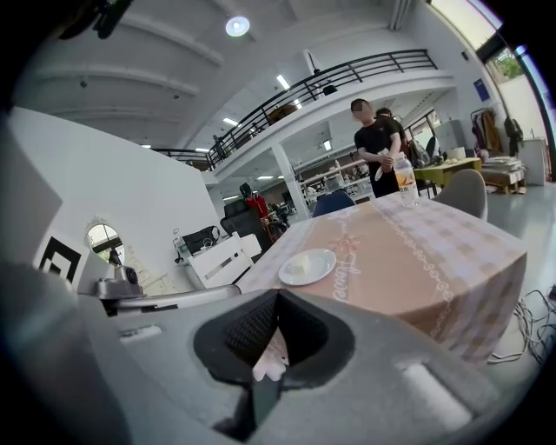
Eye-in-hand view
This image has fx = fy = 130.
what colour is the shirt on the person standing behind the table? the shirt is black.
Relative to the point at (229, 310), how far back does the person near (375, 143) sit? Relative to the point at (229, 310), the person near (375, 143) is further back by 784 millimetres.
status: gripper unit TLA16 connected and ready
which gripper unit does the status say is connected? unit TLA16
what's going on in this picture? a wide-angle gripper view of a big indoor workspace, with a cloth-covered table in front, people standing behind it and a railed upper level above.
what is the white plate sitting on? the table with the tablecloth
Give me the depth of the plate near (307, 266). The z-distance from the camera to the plate near (307, 266) is 316 millimetres.
